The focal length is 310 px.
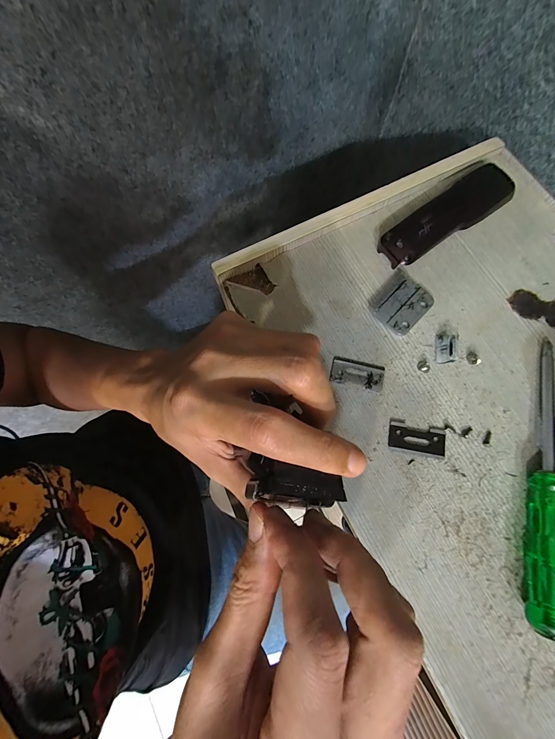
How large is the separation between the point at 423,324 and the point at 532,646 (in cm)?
21.9

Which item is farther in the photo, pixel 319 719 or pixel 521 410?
pixel 521 410

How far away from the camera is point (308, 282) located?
26.2cm

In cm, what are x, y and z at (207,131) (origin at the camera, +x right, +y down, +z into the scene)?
(-8.7, -29.7, 38.2)

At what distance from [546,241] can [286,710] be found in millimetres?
360

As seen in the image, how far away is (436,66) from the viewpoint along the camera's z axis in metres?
0.348

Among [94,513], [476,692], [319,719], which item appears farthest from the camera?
[94,513]

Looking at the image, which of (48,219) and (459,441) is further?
(48,219)

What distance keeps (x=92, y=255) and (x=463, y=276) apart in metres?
0.485

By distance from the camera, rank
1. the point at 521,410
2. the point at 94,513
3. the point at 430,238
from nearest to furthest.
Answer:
the point at 521,410 → the point at 430,238 → the point at 94,513

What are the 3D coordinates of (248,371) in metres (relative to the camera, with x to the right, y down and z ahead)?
(-0.013, 0.001, 0.142)

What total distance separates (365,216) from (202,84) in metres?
0.246

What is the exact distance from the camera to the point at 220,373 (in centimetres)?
14.7

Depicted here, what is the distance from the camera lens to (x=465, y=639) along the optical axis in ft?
0.628

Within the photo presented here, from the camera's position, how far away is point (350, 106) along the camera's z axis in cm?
45.7

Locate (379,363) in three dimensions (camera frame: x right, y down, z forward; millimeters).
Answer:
(80, -4, 241)

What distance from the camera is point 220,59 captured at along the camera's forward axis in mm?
327

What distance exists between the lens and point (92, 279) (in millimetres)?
495

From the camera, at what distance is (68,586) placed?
26.5 centimetres

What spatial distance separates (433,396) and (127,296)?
54.2 cm

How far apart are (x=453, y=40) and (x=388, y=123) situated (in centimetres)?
12.2

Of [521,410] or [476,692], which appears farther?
[521,410]

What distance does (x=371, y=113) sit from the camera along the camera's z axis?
0.461 meters
